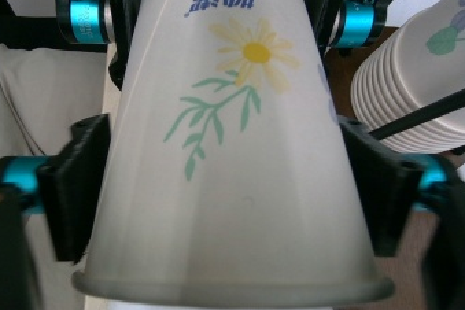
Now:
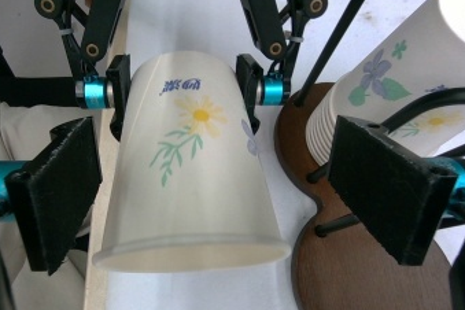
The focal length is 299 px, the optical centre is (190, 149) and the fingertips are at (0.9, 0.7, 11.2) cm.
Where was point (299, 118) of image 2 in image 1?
[344, 71]
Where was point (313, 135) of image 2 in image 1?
[362, 93]
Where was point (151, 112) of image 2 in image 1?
[170, 46]
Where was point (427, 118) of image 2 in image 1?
out of view
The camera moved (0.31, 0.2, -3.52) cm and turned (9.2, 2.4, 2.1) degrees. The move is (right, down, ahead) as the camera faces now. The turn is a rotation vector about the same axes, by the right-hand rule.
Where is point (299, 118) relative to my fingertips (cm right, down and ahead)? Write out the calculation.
Same point in image 1: (344, 71)
Lens distortion: small
Without the rotation = (344, 71) rotated by (-9.2, -2.4, -2.1) degrees = (322, 117)
Parallax in x = 322 - 299 = 23 px
Pixels from centre = 322 - 190 = 132 px
Depth = (focal length × move right - pixels from centre × move ahead) / parallax = (299 × 0.31 - 132 × (-3.52)) / 23 = (92.69 - (-464.64)) / 23 = 557.33 / 23 = 24.2 cm
Right of the camera = (x - centre x) × depth / focal length = (299 - 190) × 24.2 / 299 = 8.8 cm
Down from the camera = (y - centre y) × depth / focal length = (118 - 149) × 24.2 / 299 = -2.5 cm
From the fingertips = (right, down, depth) - fingertips = (8.8, -2.5, 24.2) - (0.9, 0.7, 11.2) = (7.9, -3.2, 13.0) cm
If I closed now, would that point be between the fingertips? no
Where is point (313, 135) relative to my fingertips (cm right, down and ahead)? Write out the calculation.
Same point in image 1: (362, 93)
Lens distortion: small
Without the rotation = (362, 93) rotated by (-9.2, -2.4, -2.1) degrees = (342, 137)
Parallax in x = 342 - 313 = 29 px
Pixels from centre = 342 - 190 = 152 px
Depth = (focal length × move right - pixels from centre × move ahead) / parallax = (299 × 0.31 - 152 × (-3.52)) / 29 = (92.69 - (-535.04)) / 29 = 627.73 / 29 = 21.6 cm
Right of the camera = (x - centre x) × depth / focal length = (313 - 190) × 21.6 / 299 = 8.9 cm
Down from the camera = (y - centre y) × depth / focal length = (135 - 149) × 21.6 / 299 = -1.0 cm
From the fingertips = (right, down, depth) - fingertips = (8.9, -1.0, 21.6) - (0.9, 0.7, 11.2) = (8.0, -1.7, 10.4) cm
If I closed now, would that point be between the fingertips? no
